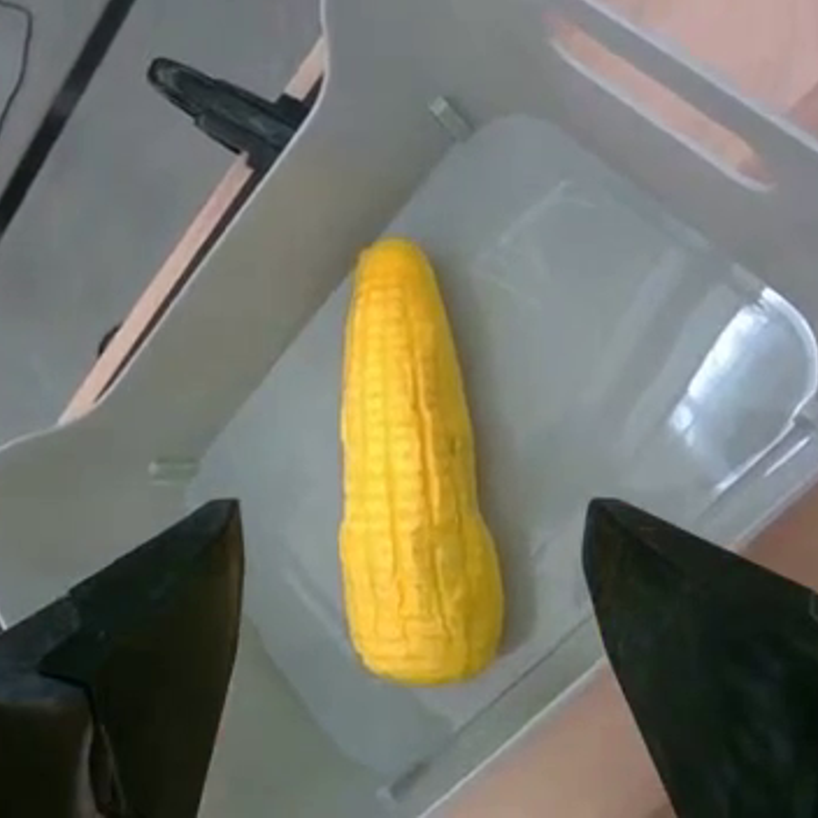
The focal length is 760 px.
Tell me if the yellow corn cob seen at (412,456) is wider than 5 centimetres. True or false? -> false
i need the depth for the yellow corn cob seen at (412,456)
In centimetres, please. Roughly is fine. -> The camera is 20 centimetres from the yellow corn cob seen at (412,456).
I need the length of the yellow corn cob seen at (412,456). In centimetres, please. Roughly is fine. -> It comes to about 12 centimetres.
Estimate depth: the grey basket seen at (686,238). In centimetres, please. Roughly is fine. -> Somewhere near 20 centimetres.
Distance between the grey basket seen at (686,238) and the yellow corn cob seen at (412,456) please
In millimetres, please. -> Roughly 93 millimetres in a straight line.
